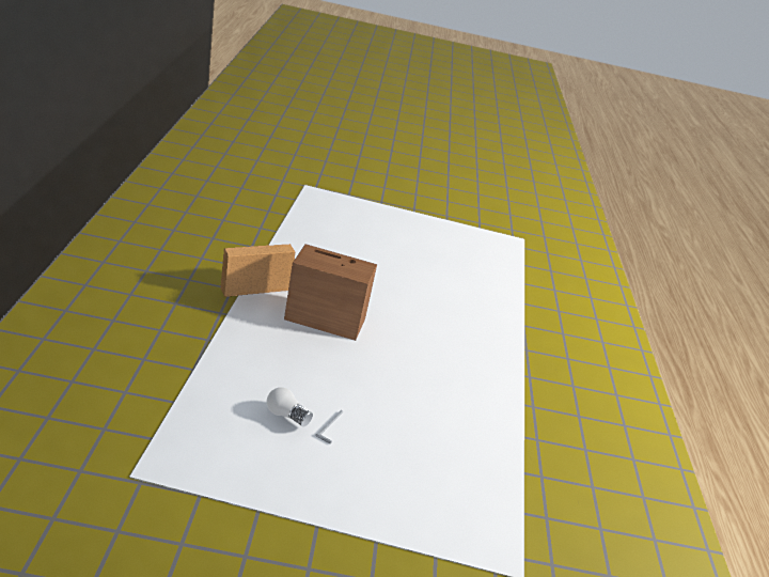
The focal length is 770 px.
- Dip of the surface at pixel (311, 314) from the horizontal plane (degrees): 90
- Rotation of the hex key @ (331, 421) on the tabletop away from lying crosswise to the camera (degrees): 61
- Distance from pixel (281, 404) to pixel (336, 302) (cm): 16.0
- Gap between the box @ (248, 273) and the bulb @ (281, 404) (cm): 18.4
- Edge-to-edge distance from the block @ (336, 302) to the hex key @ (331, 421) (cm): 12.2
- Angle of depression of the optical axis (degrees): 33
